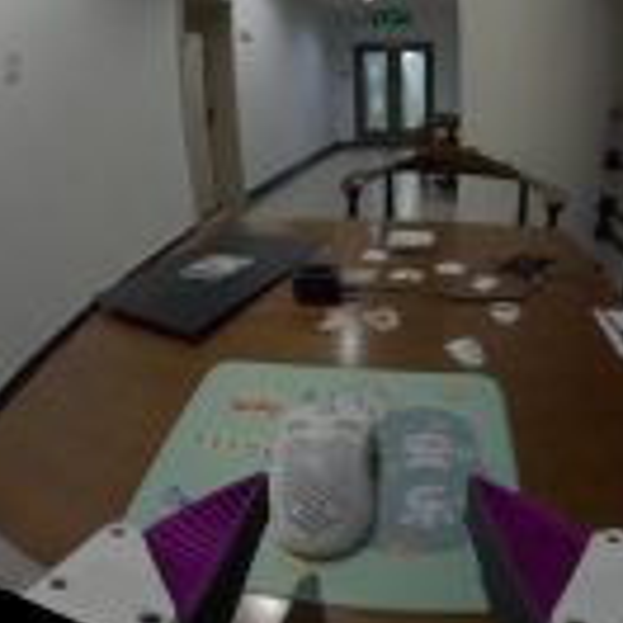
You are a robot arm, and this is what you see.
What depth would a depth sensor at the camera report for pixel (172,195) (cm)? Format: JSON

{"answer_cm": 269.9}

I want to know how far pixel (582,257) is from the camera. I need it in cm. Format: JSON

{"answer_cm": 55.0}

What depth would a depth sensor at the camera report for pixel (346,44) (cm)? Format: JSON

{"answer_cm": 586.7}

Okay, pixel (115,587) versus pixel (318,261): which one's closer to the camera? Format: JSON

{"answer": "pixel (115,587)"}

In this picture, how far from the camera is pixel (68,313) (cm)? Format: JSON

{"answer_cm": 186.8}

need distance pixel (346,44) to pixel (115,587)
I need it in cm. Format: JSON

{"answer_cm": 738.4}

